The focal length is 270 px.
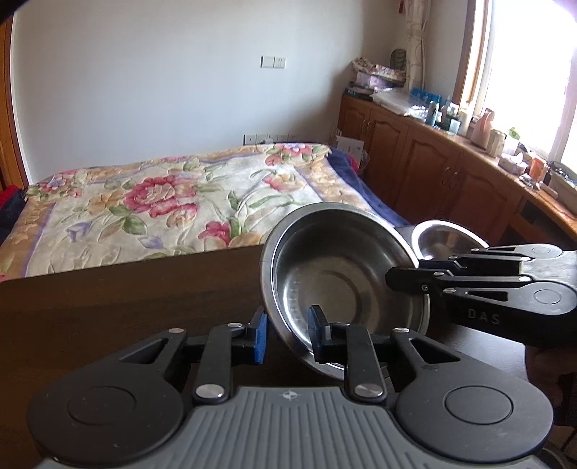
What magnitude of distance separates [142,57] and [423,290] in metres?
1.92

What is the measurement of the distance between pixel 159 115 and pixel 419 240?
5.977 feet

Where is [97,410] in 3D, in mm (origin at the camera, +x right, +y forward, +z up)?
(-47, 43, -38)

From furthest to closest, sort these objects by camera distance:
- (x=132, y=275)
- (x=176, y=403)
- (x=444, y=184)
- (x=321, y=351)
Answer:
(x=444, y=184), (x=132, y=275), (x=321, y=351), (x=176, y=403)

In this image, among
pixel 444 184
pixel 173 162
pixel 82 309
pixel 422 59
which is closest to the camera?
pixel 82 309

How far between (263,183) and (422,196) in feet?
3.04

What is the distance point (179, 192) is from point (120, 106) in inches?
45.15

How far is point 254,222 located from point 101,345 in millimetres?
637

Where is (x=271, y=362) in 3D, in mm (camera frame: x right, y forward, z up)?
(-16, 189, -82)

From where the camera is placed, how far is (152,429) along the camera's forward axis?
0.139ft

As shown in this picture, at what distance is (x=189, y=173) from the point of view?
3.188 ft

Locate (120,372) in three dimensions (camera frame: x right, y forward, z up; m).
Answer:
(-0.050, 0.060, -0.035)

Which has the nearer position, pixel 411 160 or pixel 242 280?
pixel 242 280

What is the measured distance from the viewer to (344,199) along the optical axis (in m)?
0.95

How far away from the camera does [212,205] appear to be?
0.83 meters

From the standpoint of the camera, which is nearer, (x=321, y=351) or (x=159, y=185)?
(x=321, y=351)

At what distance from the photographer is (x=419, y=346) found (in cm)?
8.7

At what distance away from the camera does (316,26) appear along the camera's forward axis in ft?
4.61

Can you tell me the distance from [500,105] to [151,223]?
1963 mm

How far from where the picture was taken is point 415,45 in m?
1.30

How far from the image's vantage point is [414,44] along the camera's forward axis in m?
1.30

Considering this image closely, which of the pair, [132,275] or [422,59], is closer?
[132,275]

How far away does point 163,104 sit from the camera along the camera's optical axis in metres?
1.44
